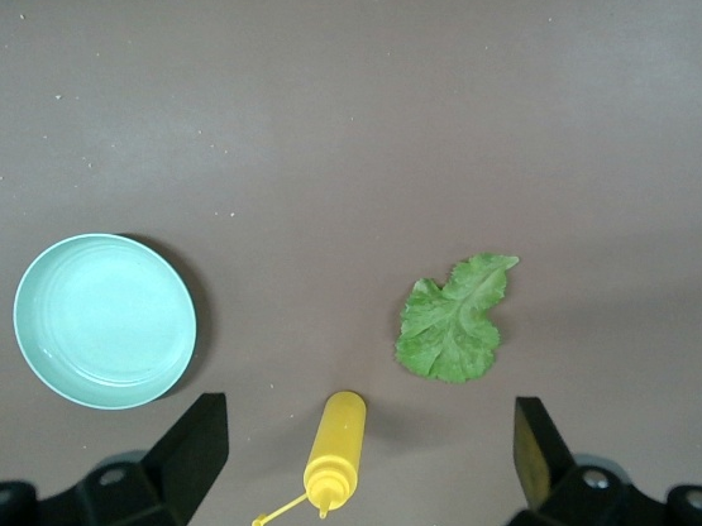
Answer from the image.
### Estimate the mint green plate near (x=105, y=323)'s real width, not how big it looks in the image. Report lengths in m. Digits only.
0.198

